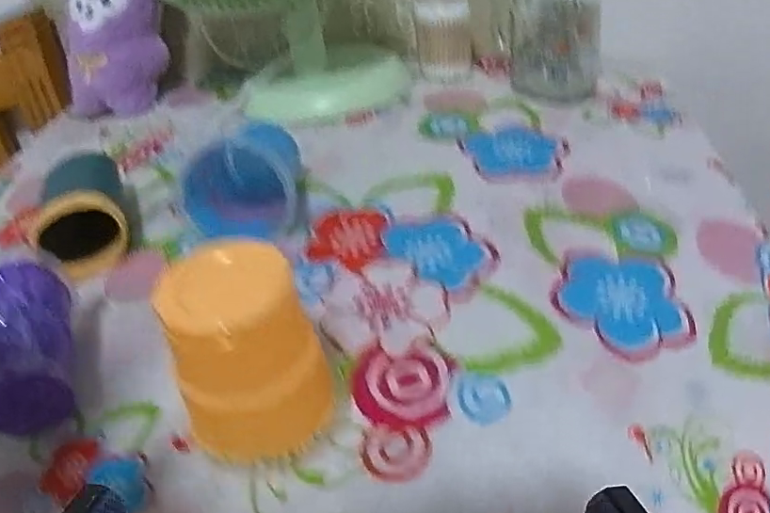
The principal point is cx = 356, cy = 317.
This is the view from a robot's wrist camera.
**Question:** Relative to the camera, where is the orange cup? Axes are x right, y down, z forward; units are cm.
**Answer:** [-3.8, 0.8, 20.1]

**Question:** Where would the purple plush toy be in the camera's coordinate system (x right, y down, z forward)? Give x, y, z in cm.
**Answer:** [-25.6, -30.1, 53.2]

